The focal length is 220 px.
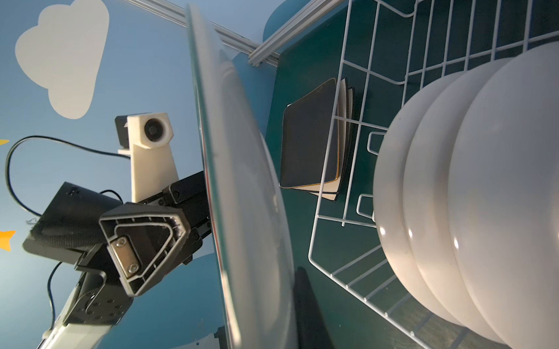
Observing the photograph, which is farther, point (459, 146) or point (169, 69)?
point (169, 69)

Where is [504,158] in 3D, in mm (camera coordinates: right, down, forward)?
(126, -9, 127)

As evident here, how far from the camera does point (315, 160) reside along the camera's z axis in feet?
1.551

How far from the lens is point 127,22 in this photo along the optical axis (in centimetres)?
60.5

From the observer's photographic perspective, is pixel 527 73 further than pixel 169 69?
No

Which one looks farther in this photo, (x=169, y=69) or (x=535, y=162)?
(x=169, y=69)

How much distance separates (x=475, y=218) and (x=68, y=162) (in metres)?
0.820

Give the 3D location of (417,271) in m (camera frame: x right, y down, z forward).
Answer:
(0.100, 0.065, 0.170)

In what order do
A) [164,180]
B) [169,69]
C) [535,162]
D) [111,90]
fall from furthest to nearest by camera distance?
[169,69] → [111,90] → [164,180] → [535,162]

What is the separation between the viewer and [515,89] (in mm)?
130

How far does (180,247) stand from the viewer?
18.7cm

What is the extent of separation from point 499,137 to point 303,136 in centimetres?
40.0

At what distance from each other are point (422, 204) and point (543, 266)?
2.35 inches

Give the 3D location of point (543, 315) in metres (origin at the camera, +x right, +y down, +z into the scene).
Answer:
(0.144, 0.072, 0.132)

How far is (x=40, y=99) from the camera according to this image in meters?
0.547

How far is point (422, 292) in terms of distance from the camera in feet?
0.580

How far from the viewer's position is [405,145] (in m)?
0.168

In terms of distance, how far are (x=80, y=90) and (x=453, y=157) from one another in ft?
2.651

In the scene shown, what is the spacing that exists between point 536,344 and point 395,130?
139 millimetres

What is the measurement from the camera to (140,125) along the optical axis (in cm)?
19.9

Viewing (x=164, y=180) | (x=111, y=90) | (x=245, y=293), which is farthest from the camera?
(x=111, y=90)

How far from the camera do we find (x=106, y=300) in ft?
0.937

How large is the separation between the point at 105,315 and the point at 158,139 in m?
0.242
